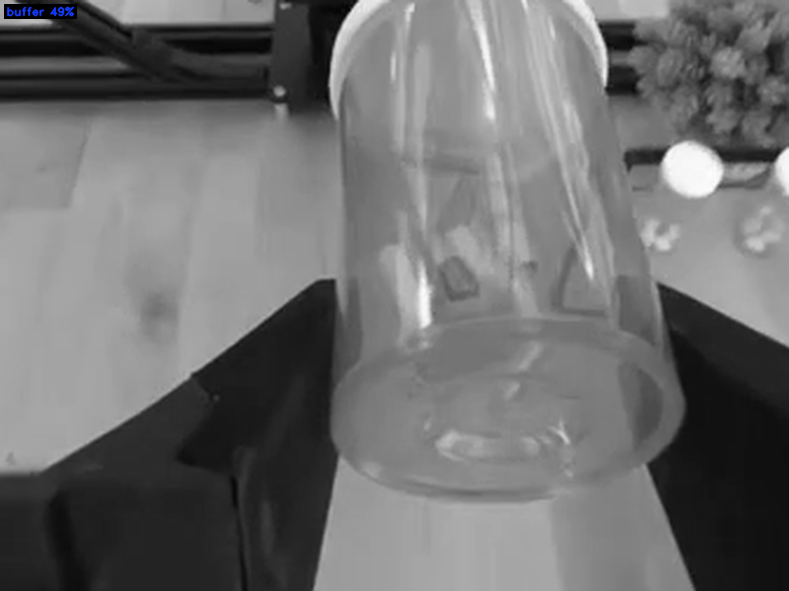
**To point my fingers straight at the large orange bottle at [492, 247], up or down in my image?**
up

